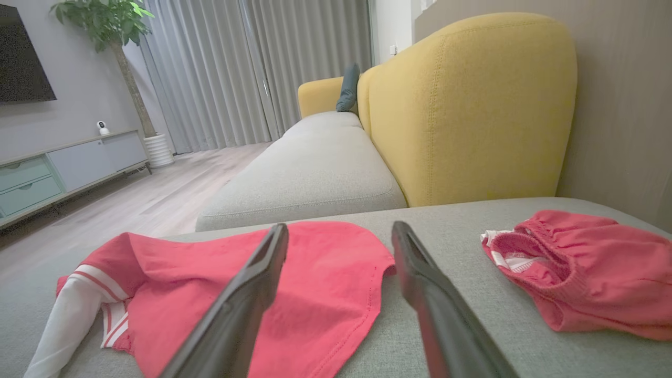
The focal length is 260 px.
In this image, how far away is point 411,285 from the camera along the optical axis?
8.2 cm

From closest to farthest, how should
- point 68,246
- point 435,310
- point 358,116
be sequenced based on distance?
point 435,310
point 68,246
point 358,116

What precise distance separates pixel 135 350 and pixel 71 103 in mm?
3424

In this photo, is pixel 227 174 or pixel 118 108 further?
pixel 118 108

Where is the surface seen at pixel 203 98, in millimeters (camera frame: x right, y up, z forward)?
(-1894, 1586, 3648)

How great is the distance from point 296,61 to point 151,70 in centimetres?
200.4

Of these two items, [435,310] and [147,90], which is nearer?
[435,310]

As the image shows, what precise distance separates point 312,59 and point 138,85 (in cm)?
225.7

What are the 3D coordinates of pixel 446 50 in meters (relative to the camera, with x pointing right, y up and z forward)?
(0.203, 0.293, 0.469)

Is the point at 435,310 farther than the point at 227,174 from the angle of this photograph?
No

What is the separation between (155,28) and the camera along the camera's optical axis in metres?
3.306

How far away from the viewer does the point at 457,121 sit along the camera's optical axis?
1.624ft

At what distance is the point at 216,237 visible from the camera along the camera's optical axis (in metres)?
0.452

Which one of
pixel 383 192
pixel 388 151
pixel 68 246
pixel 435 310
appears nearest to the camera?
pixel 435 310

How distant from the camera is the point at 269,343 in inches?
8.63

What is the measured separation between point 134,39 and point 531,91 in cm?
384.4

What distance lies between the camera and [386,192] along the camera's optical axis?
0.653m

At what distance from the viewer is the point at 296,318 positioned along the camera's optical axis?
23.2 centimetres

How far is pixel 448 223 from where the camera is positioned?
1.241 feet

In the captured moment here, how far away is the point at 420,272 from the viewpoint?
8.0 centimetres

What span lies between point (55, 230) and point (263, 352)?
2.404 meters

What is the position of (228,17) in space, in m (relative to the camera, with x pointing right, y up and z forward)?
(-1.384, 2.471, 3.250)

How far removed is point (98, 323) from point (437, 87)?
2.033ft
